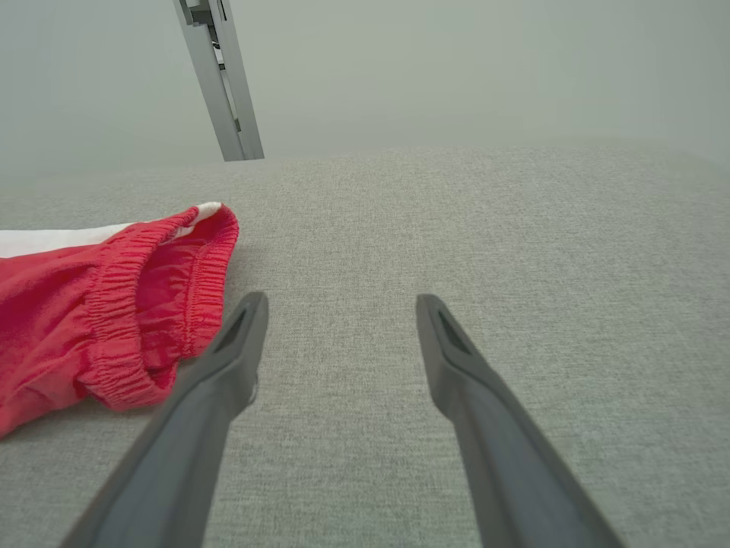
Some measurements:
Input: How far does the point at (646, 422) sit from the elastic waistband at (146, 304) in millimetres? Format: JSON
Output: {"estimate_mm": 221}
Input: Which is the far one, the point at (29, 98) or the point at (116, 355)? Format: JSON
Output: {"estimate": "point at (29, 98)"}
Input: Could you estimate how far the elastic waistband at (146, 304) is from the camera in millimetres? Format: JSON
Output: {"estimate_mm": 170}
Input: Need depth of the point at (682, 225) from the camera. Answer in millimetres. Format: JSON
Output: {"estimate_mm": 256}
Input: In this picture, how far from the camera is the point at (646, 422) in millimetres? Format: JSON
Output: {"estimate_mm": 158}
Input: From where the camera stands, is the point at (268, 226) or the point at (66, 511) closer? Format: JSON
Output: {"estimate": "point at (66, 511)"}
